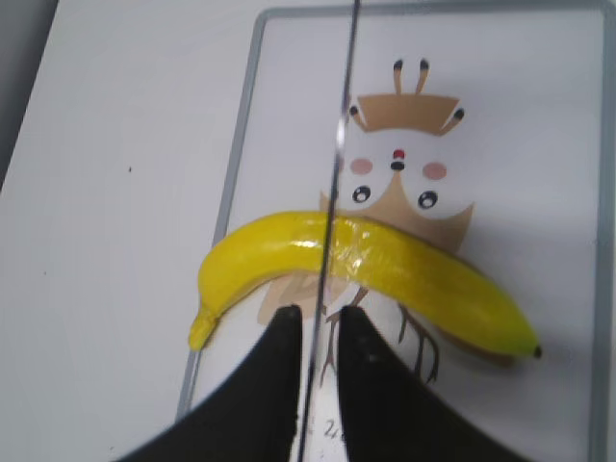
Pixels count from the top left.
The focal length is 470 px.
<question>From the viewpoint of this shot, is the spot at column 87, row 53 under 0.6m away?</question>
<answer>Yes</answer>
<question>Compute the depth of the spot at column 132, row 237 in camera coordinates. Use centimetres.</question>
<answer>31.1cm</answer>
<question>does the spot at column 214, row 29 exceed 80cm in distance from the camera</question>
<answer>No</answer>
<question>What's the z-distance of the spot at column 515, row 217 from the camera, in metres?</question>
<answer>0.246m</answer>
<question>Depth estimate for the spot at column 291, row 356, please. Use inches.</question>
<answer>3.6in</answer>
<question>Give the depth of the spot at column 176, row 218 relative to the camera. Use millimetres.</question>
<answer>305mm</answer>
